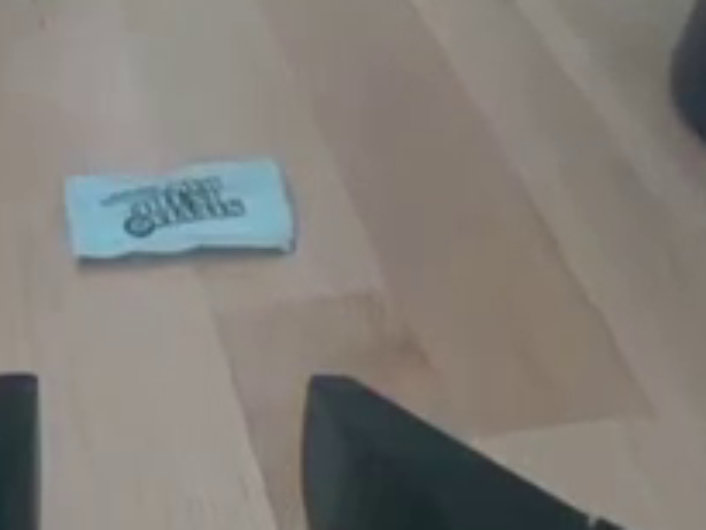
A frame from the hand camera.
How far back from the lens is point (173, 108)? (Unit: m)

about 0.34 m

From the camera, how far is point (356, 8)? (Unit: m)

about 0.38 m

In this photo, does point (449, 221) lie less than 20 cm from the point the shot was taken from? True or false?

false

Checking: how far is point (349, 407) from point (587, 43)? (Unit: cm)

about 30 cm

